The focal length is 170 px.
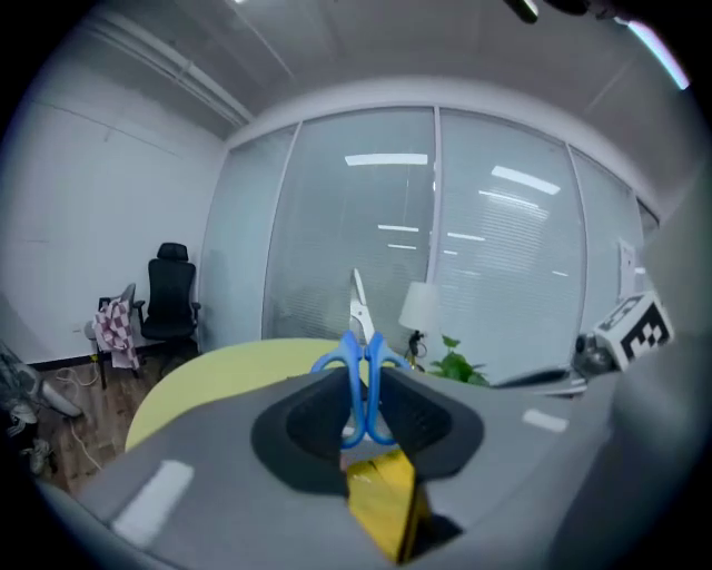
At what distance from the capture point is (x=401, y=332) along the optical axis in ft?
2.885

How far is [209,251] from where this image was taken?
1377mm

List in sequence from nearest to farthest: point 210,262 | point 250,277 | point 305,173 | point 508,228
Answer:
point 508,228
point 305,173
point 250,277
point 210,262

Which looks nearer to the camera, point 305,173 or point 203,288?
point 305,173

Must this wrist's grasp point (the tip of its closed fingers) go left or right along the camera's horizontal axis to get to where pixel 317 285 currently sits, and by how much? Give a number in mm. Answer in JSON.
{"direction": "left", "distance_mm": 260}

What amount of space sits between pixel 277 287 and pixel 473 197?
1.356 meters

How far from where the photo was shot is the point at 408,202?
87.4 centimetres

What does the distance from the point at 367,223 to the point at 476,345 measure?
0.918 m

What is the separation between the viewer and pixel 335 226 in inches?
39.07

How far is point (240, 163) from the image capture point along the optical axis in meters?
1.290

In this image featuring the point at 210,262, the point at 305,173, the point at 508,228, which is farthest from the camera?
the point at 210,262

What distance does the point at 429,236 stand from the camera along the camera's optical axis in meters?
0.843

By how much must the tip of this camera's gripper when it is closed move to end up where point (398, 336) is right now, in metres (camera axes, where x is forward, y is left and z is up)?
(0.772, -0.213, -0.234)

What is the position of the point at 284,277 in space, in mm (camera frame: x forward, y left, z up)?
(1090, 506, 45)

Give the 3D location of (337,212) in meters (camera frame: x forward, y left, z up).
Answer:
(0.990, 0.129, 0.449)

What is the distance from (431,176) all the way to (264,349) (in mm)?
1252

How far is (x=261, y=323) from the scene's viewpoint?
3.734ft

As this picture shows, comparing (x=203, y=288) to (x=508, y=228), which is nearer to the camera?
(x=508, y=228)

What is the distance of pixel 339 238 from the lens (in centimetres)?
98.3

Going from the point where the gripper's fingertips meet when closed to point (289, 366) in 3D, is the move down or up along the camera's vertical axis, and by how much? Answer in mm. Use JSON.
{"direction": "down", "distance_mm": 256}

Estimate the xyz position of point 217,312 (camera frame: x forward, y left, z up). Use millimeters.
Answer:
(1322, 1350, -269)

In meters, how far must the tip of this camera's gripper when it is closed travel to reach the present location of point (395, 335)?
0.833

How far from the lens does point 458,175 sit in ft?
2.598

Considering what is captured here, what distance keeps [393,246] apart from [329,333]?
2.074ft

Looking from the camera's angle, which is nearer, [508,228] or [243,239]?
[508,228]

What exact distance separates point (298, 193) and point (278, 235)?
1.100 feet

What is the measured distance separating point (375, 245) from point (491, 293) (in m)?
0.685
